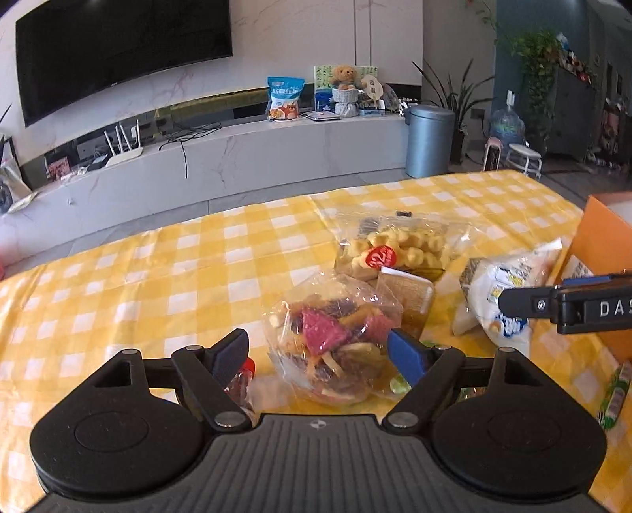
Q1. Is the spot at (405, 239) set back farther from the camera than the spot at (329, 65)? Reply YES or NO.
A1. NO

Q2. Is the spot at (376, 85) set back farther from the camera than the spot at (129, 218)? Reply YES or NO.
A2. YES

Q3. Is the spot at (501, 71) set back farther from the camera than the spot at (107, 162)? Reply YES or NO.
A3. YES

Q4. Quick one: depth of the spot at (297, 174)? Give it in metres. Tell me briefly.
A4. The depth is 1.43 m.

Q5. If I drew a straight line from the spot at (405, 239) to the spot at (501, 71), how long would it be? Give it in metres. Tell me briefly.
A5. Best guess: 2.47 m.

